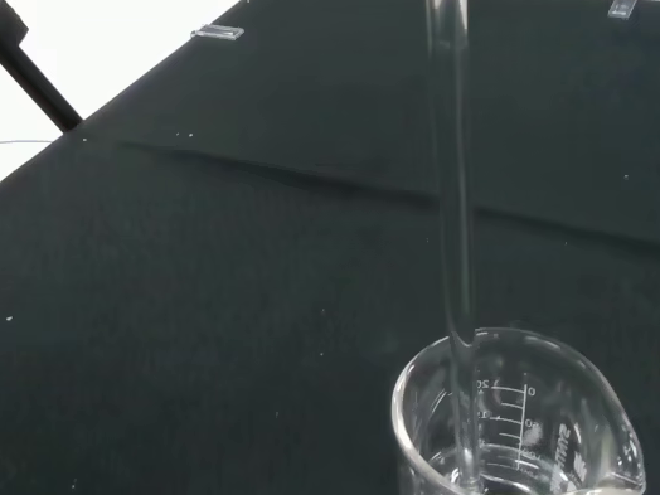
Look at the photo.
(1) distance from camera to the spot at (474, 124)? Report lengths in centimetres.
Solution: ~54.4 cm
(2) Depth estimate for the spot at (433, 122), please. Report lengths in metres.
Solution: ~0.547 m
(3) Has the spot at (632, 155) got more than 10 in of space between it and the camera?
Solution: yes
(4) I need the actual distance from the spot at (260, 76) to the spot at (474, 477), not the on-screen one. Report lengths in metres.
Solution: ~0.420 m
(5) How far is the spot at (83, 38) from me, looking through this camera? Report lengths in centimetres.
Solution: ~264.6 cm
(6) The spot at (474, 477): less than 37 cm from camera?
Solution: yes
